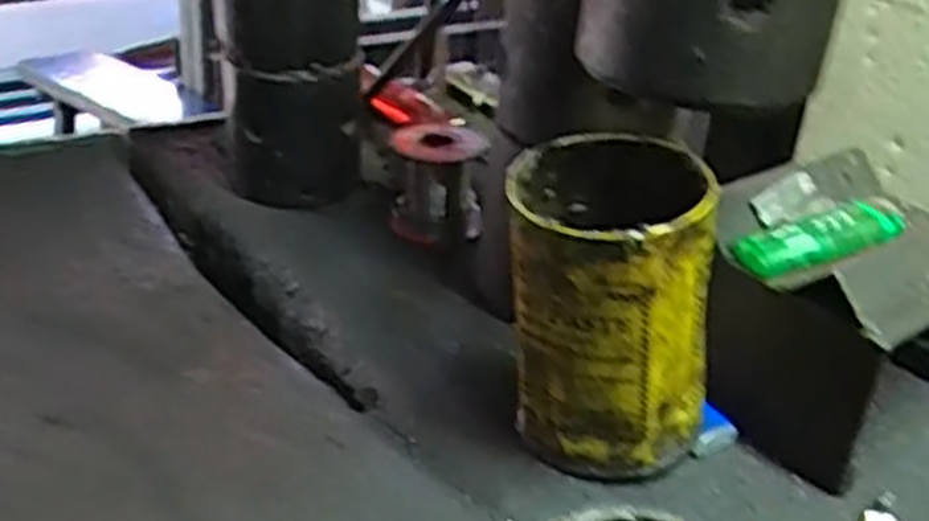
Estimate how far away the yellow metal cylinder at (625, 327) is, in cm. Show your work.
Endpoints: (612, 132), (612, 480)
True size ≈ 13.6 cm
Size in pixels = 480 − 132 = 348 px
Focal length ≈ 990 px
Depth = focal length × true size / size in pixels = 990 × 13.6 / 348 = 38.7 cm
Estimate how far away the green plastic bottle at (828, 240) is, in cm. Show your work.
Endpoints: (740, 265), (899, 212)
True size ≈ 6.9 cm
Size in pixels = √((899 − 740)² + (265 − 212)²) = 168 px
Depth = focal length × true size / size in pixels = 990 × 6.9 / 168 = 40.7 cm
